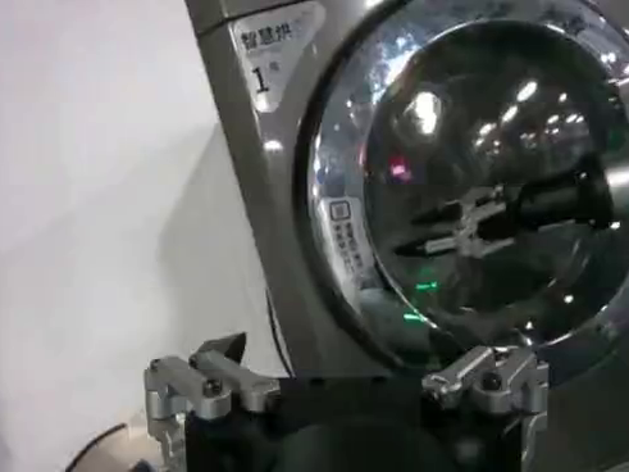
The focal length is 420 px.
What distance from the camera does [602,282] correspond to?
637 mm

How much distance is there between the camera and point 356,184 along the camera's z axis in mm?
536

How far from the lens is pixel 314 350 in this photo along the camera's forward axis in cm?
56.8

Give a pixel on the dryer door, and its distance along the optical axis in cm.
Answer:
(488,141), 62.0 cm

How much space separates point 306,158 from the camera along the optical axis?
53.8cm

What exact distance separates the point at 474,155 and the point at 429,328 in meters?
0.261

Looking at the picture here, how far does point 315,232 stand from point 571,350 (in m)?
0.438

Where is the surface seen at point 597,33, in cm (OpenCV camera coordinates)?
(40.8, -29.1, 60.0)

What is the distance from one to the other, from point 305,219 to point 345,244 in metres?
0.060

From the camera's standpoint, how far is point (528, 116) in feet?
2.059

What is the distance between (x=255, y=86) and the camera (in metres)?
0.559

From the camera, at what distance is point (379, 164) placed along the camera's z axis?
1.871 ft

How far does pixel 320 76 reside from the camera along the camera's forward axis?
0.569 metres

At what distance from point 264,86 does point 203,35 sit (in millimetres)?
114

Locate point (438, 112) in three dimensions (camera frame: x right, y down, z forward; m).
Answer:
(0.178, -0.177, 0.604)
